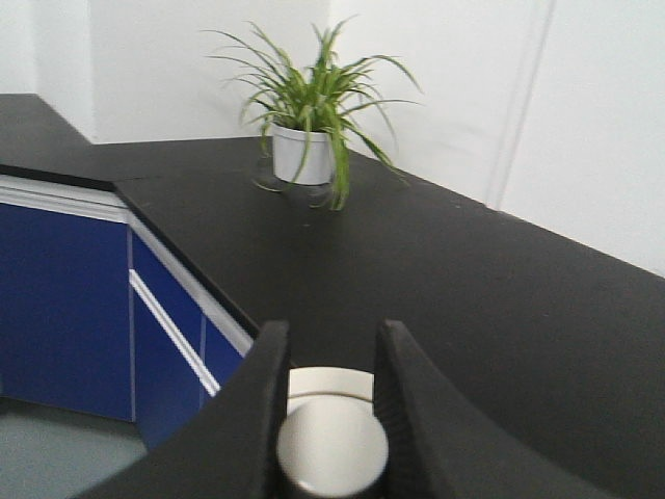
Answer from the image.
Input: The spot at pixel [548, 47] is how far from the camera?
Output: about 1.060 m
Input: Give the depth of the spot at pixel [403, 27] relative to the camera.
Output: about 1.351 m
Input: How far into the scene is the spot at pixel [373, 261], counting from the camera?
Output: about 0.877 m
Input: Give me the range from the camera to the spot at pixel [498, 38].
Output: about 1.145 m
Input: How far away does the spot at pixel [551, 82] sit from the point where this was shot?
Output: about 1.067 m
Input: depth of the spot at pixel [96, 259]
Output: about 1.142 m
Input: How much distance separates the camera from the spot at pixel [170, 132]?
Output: about 1.385 m
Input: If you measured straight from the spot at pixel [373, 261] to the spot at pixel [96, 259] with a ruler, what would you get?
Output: about 0.647 m
